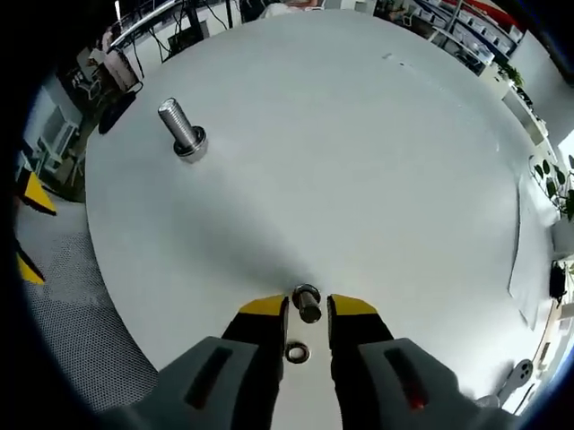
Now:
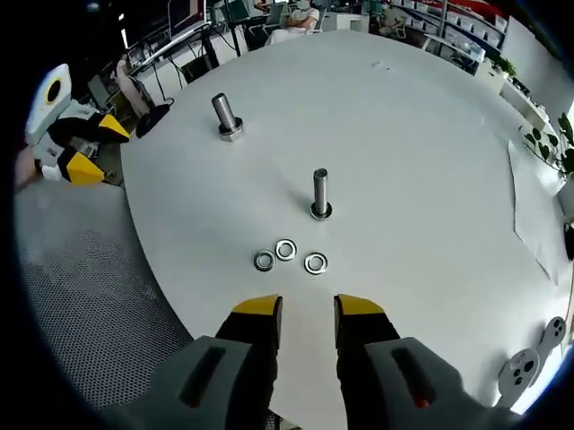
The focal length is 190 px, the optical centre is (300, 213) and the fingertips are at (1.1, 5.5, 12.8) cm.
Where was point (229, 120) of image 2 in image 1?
[186, 135]
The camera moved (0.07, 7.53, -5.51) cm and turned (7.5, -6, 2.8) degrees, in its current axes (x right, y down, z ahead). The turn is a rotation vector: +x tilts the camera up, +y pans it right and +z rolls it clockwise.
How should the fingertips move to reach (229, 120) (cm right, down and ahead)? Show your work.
In image 1: (186, 135)
Lens distortion: too large to triangulate
Estimated depth ≈ 21.1 cm
Right of the camera ≈ -9.3 cm
Down from the camera ≈ -12.0 cm
From the fingertips = (right, down, depth) - fingertips = (-9.3, -12.0, 21.1) - (1.1, 5.5, 12.8) = (-10.4, -17.5, 8.3) cm
Between the fingers? no
